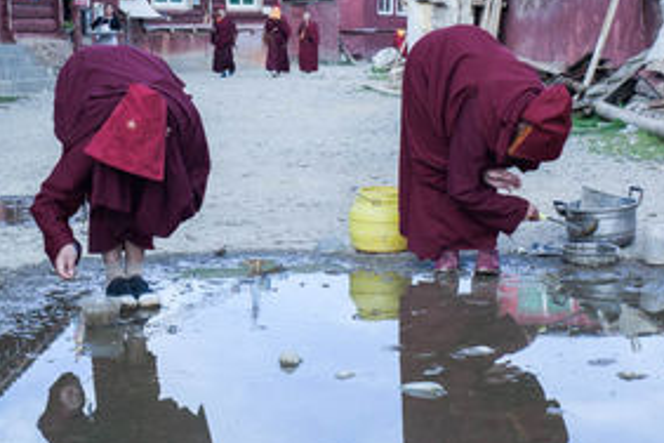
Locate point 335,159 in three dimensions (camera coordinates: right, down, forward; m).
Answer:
(0.03, -0.52, 8.38)

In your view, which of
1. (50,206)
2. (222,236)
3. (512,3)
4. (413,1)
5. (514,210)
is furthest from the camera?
(413,1)

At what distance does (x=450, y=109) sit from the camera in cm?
430

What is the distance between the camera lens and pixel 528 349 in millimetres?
3512

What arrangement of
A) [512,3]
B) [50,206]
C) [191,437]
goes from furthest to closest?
[512,3] > [50,206] > [191,437]

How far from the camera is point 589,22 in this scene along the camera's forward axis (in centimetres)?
1352

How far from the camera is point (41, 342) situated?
3591mm

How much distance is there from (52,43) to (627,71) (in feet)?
36.7

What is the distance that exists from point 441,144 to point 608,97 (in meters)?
6.93

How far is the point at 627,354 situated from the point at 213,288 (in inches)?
69.3

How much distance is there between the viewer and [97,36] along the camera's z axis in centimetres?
448

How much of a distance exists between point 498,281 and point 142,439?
2.18 metres

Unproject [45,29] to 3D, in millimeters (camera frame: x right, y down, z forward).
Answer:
(-5482, -3678, 19253)

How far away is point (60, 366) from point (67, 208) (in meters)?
0.65

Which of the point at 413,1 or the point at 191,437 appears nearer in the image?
the point at 191,437

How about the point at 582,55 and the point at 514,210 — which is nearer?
the point at 514,210

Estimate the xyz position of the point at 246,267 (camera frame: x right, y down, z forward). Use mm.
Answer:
(-402, 213, 4736)

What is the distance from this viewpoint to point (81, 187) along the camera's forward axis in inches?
146

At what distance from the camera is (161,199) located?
381 cm

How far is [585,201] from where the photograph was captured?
486 centimetres

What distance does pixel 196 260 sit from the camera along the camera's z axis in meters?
4.87

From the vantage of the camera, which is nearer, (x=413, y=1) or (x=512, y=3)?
(x=512, y=3)

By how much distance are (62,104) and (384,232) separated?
1.77 m
